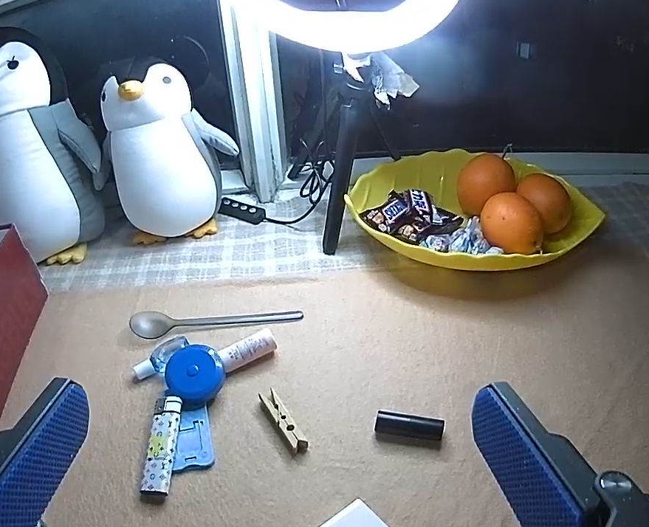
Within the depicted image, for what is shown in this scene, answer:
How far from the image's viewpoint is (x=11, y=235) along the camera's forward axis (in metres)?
0.384

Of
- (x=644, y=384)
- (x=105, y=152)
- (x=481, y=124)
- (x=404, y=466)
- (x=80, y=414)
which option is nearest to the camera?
(x=80, y=414)

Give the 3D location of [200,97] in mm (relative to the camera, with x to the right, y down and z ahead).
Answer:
(-156, -213, 543)

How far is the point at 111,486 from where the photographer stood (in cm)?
29.1

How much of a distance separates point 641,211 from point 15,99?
83.0 centimetres

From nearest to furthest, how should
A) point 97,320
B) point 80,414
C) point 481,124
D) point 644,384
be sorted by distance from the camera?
point 80,414
point 644,384
point 97,320
point 481,124

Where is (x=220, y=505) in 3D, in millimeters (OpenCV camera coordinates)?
(-70, 174, 287)

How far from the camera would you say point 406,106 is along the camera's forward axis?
0.587 metres

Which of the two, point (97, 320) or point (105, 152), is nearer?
point (97, 320)

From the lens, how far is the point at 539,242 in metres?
0.448

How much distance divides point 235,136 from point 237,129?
0.086 feet

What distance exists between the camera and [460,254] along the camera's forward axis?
16.21 inches

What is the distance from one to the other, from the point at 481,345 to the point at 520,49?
0.415 metres

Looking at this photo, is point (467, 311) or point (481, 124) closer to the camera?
point (467, 311)

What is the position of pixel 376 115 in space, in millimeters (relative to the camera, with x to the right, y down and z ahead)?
(73, -198, 590)

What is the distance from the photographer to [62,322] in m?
0.424

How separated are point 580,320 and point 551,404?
0.111 metres

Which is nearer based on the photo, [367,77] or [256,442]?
[256,442]

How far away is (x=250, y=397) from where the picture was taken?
0.361m

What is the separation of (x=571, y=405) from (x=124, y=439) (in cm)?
37.2

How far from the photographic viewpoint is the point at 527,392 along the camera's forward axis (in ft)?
1.154

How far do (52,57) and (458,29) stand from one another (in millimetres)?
508

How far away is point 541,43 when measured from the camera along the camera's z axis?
21.04 inches
